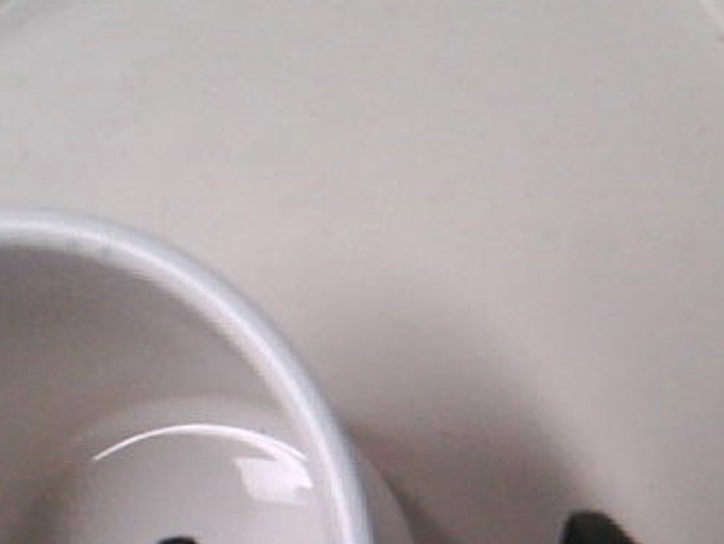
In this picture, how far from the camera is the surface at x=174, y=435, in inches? 8.3
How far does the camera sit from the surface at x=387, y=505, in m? 0.197
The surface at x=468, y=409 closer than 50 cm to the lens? Yep.
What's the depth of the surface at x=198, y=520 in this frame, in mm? 203
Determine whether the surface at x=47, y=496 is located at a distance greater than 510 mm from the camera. Nope.
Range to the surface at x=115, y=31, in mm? 244
